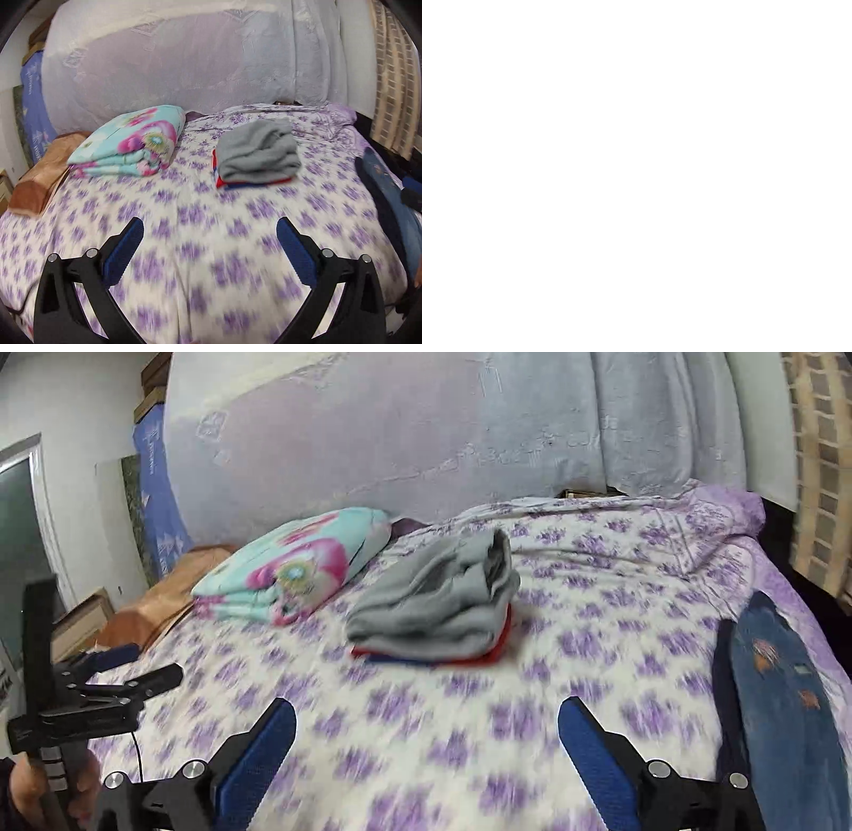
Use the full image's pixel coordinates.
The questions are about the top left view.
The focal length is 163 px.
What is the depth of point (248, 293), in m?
0.207
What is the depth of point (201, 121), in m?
0.794
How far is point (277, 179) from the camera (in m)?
0.417
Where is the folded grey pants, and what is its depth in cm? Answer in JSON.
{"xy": [257, 153], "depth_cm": 39.7}
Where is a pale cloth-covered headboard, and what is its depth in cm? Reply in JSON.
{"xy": [184, 61], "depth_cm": 64.4}
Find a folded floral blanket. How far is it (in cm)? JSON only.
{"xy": [132, 143], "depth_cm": 45.3}
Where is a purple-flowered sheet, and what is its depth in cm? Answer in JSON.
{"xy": [184, 238], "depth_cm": 30.7}
